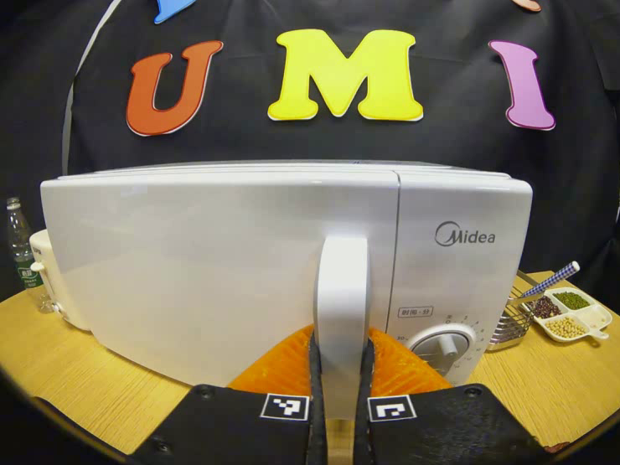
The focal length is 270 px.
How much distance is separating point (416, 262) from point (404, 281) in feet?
0.04

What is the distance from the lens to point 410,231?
11.7 cm

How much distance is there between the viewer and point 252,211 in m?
0.13

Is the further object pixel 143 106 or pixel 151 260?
pixel 143 106

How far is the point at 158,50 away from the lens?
1.626 ft

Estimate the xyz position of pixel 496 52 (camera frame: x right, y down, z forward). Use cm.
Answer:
(44.3, -49.9, 38.6)

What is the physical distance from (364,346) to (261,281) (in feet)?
0.21

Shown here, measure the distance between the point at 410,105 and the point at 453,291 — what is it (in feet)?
1.69

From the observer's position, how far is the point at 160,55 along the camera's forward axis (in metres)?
0.50

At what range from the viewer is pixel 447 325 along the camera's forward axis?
0.13 meters

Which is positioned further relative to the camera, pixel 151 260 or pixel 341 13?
pixel 341 13

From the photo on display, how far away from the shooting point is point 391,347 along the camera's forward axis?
0.11 metres

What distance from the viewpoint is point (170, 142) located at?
0.56 metres

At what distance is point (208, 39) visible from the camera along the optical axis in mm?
487

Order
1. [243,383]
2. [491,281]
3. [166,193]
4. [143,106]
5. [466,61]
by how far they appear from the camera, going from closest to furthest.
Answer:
[243,383]
[491,281]
[166,193]
[466,61]
[143,106]

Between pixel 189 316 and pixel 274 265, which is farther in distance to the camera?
pixel 189 316

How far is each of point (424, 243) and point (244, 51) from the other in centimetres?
66.1

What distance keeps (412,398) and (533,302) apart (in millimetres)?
279

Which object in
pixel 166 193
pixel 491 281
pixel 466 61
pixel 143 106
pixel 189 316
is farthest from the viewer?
pixel 143 106

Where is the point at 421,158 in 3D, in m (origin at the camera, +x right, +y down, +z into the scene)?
(0.230, -0.173, 0.500)

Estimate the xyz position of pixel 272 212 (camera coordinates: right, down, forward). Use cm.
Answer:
(-1.8, -1.1, 12.8)

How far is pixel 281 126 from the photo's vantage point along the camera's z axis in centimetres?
53.0
